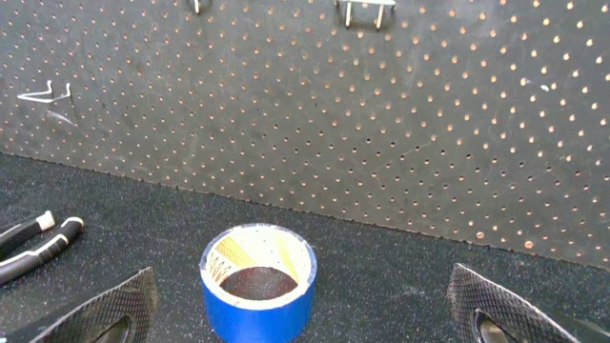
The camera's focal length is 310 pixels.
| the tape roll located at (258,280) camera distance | 28.9 cm |
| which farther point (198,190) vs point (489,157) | point (198,190) |
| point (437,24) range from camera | 27.6 cm |
